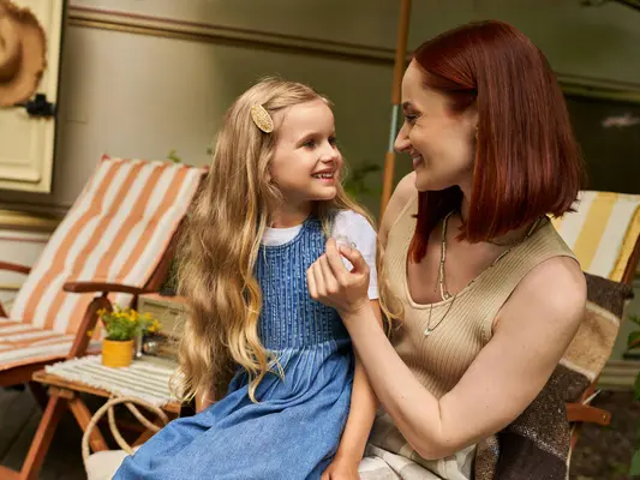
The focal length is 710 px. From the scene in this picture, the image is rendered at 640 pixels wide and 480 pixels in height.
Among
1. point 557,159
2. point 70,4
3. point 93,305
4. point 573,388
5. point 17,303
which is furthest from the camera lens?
point 70,4

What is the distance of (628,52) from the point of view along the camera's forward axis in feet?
17.1

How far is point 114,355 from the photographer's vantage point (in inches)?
116

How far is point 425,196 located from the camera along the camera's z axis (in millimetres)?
1732

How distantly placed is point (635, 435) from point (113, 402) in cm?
359

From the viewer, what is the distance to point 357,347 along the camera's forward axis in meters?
1.49

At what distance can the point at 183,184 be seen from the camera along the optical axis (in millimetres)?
3857

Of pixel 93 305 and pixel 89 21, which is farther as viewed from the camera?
pixel 89 21

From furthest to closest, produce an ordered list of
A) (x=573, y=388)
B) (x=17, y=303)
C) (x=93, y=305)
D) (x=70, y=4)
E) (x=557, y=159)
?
(x=70, y=4), (x=17, y=303), (x=93, y=305), (x=573, y=388), (x=557, y=159)

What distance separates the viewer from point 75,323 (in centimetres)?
363

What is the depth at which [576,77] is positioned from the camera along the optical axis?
511cm

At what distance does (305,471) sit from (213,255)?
0.55 m

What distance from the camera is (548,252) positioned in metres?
1.49

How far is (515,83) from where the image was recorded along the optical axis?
4.59 feet

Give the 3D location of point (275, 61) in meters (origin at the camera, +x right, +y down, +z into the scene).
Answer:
(-0.29, -1.18, 4.69)

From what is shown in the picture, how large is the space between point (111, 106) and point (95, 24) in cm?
51

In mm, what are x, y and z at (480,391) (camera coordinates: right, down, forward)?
(317, 300, 1407)

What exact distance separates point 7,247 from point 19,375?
1776mm

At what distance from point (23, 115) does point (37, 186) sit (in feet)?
1.36

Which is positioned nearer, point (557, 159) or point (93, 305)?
point (557, 159)

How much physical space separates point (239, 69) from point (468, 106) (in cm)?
341

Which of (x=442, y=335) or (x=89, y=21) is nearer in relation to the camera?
(x=442, y=335)

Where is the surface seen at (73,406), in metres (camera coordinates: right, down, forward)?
(-0.96, 0.65, 2.77)
